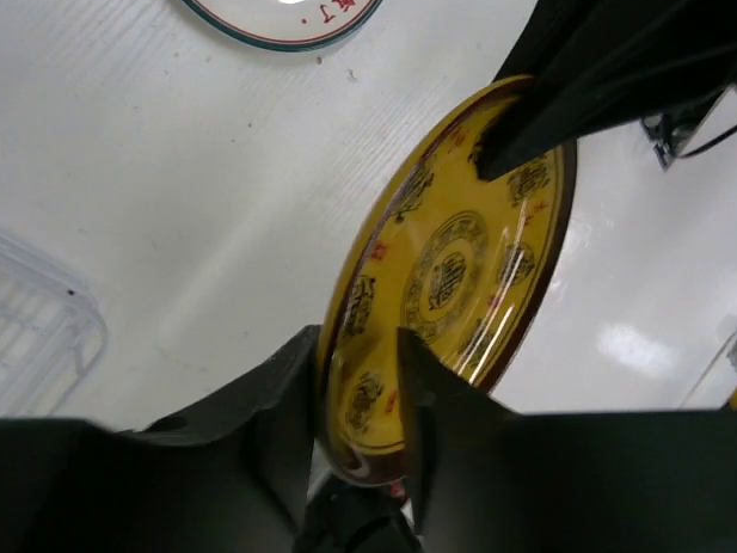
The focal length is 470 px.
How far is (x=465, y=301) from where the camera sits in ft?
0.66

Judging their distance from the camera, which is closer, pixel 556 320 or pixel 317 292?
pixel 317 292

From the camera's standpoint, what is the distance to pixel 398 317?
0.16 meters

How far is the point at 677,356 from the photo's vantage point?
65.7 centimetres

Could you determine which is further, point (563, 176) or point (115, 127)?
point (115, 127)

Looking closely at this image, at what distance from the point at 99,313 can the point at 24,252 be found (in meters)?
0.06

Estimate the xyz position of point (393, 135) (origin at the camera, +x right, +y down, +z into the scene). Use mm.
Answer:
(21, -116, 388)

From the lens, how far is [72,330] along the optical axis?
0.33 meters

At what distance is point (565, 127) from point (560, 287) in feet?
1.33

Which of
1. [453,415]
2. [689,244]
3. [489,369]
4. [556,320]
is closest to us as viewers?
[453,415]

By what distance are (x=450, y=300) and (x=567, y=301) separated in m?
0.39

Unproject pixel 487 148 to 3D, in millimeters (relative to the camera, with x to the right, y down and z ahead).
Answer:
(39, -42, 154)

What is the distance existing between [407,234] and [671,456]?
0.392ft

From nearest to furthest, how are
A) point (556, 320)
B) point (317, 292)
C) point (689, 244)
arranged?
point (317, 292) < point (556, 320) < point (689, 244)

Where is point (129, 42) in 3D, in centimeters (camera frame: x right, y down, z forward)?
(-15.1, -14.8, 29.7)

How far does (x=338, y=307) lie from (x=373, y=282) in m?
0.02

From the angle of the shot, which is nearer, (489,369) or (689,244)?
(489,369)

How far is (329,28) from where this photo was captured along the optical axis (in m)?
0.33

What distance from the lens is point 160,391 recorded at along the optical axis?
0.37m

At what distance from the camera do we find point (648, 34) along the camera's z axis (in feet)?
0.38

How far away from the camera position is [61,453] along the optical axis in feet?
0.11

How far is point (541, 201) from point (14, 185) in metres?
0.31

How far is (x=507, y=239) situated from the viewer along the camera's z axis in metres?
0.20
